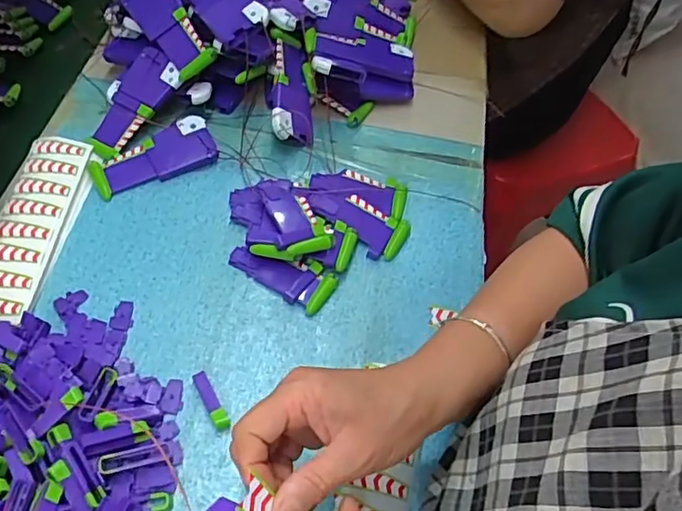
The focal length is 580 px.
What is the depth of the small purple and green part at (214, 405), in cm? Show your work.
Edges: (197, 372), (225, 431)
Real size ≈ 4.8 cm
Size in the image = √((225 − 197)² + (431 − 372)²) = 65 px
Depth = focal length × real size / size in the image = 580 × 4.8 / 65 = 42.8 cm
